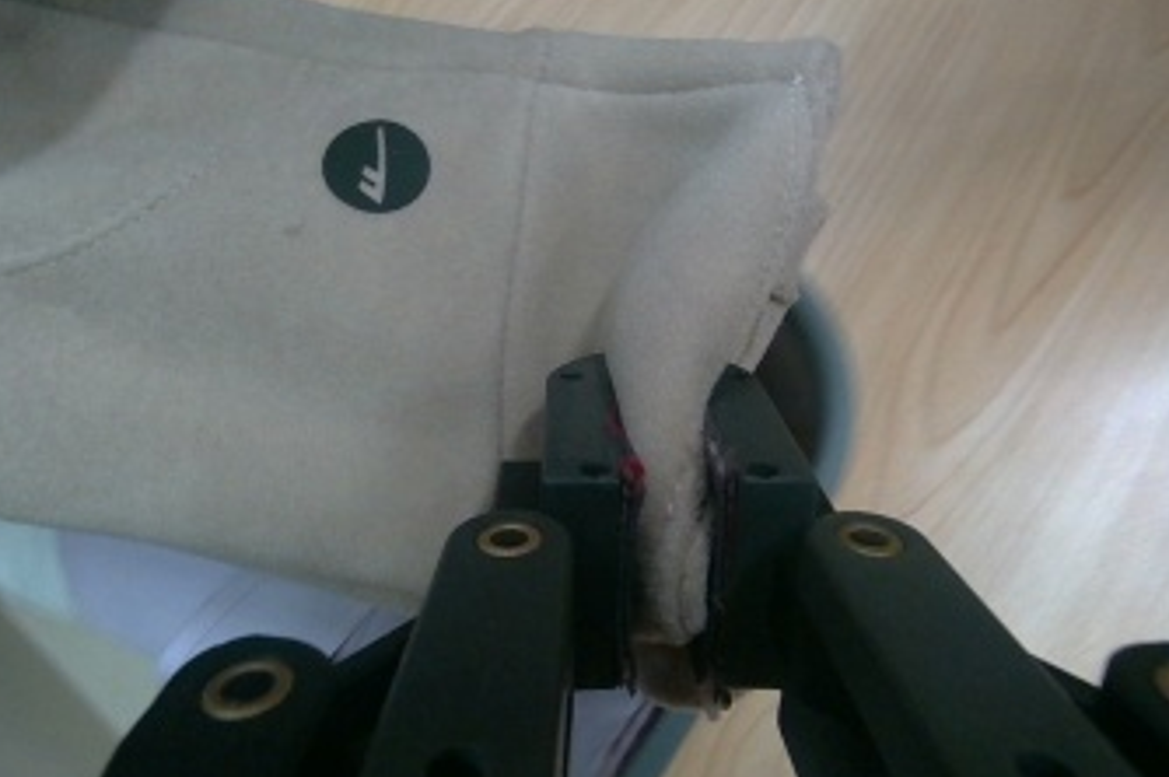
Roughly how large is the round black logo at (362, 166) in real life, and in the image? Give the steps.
Physical size ≈ 2.0 cm
Edge pixels: (323, 166), (428, 166)
Size in pixels = 428 - 323 = 105 px
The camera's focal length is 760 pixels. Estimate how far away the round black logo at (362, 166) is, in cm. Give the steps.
Depth = focal length × physical size / size in pixels = 760 × 2.0 / 105 = 14.5 cm
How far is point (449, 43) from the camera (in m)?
0.160
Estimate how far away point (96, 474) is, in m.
0.110
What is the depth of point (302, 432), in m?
0.114
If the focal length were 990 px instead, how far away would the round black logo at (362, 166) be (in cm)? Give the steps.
Depth = focal length × physical size / size in pixels = 990 × 2.0 / 105 = 18.9 cm
